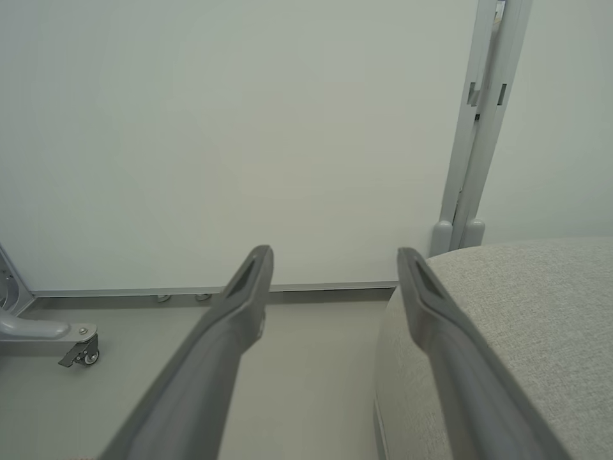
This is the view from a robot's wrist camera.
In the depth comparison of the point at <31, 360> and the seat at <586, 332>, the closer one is the seat at <586, 332>.
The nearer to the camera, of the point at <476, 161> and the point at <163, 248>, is the point at <476, 161>.
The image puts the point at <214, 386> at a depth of 7 centimeters.
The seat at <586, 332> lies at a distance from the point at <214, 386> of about 30 centimeters.
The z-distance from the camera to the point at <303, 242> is 67 centimeters.
